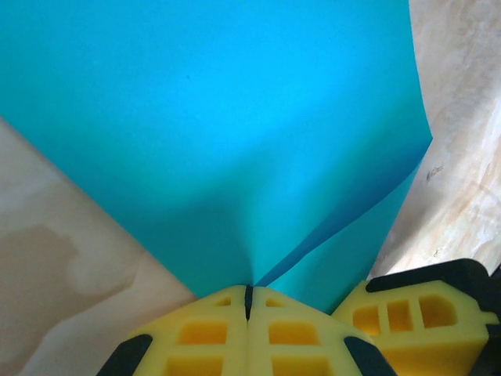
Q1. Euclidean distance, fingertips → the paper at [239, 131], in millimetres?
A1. 53

